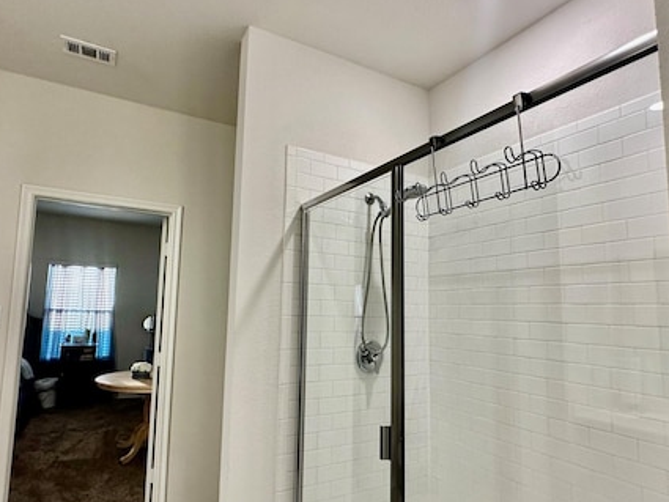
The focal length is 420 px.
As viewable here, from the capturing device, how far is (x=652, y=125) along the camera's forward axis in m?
1.49

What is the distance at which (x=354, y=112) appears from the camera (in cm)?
221

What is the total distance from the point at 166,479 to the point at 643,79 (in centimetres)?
295

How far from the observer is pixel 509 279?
187cm

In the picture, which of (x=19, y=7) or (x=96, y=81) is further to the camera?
(x=96, y=81)

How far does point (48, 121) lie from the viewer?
7.62 feet

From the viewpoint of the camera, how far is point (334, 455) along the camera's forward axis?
181cm

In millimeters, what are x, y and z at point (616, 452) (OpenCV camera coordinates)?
(958, 693, 1469)

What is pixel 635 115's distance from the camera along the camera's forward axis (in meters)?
1.55

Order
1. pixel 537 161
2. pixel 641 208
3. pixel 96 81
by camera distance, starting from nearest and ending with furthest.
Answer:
1. pixel 641 208
2. pixel 537 161
3. pixel 96 81

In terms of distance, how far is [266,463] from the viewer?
1715mm

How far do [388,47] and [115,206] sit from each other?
1.76m

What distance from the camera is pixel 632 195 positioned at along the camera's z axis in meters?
1.52

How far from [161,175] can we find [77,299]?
4.30 metres

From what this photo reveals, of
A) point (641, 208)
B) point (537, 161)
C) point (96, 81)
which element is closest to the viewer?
point (641, 208)

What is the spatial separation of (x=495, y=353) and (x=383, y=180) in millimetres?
915

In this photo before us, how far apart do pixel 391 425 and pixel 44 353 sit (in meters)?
5.78

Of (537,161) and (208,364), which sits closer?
(537,161)

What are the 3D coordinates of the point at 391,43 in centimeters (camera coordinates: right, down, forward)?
(26, -99, 210)

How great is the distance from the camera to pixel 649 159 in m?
1.49

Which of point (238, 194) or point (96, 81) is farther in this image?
point (96, 81)

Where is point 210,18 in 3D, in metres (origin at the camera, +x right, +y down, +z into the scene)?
(-0.55, -1.02, 1.89)

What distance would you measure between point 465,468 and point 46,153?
8.86ft
